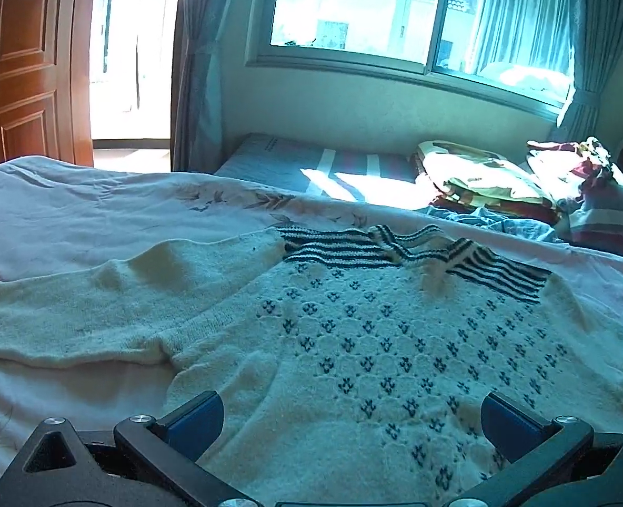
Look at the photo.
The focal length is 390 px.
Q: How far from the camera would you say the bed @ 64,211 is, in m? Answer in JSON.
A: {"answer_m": 0.49}
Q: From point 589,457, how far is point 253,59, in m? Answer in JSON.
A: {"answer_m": 2.09}
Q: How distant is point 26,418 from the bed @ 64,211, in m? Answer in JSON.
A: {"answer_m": 0.36}
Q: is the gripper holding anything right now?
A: no, its jaws are open with nothing gripped between them.
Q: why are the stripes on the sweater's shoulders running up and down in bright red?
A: they aren't red, the stripes near the sweater's neck and shoulders are dark and run across it.
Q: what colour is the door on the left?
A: it's a reddish brown.
